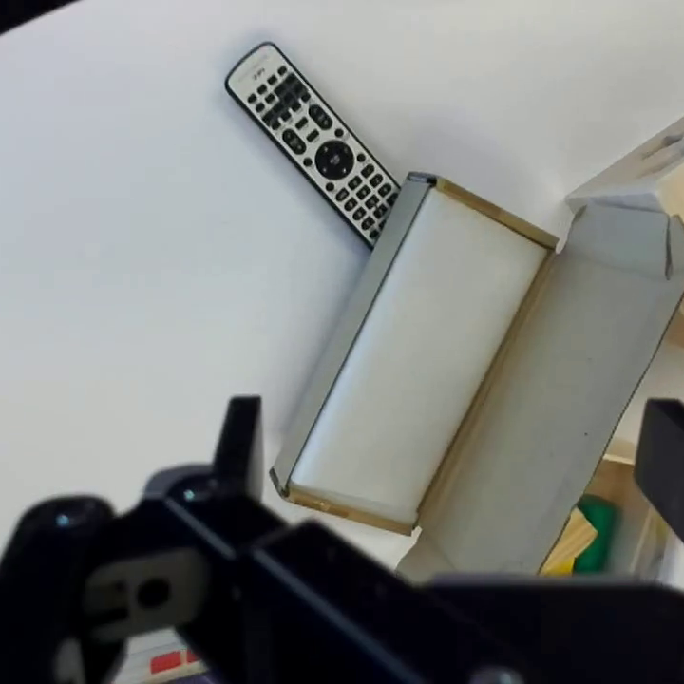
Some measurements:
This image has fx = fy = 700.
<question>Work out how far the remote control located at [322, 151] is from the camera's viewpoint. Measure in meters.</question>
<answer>The camera is 0.538 meters from the remote control located at [322, 151].</answer>
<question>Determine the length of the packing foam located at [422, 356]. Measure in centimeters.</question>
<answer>Maybe 24.6 centimeters.</answer>
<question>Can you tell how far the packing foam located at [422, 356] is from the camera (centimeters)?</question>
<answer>Roughly 53.6 centimeters from the viewpoint.</answer>
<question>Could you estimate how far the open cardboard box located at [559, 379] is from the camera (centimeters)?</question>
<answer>Roughly 49.9 centimeters.</answer>
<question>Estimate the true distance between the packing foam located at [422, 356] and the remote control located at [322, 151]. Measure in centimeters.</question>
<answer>Looks like 17.6 centimeters.</answer>
